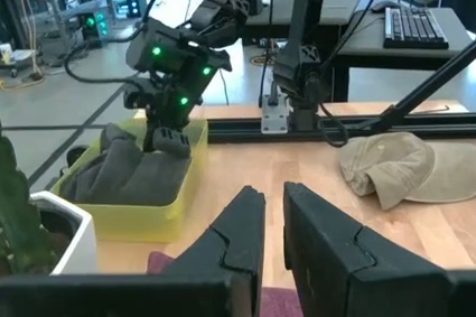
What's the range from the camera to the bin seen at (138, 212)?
roughly 463 millimetres
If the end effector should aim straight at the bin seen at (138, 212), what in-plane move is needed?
136 millimetres left / 202 millimetres down
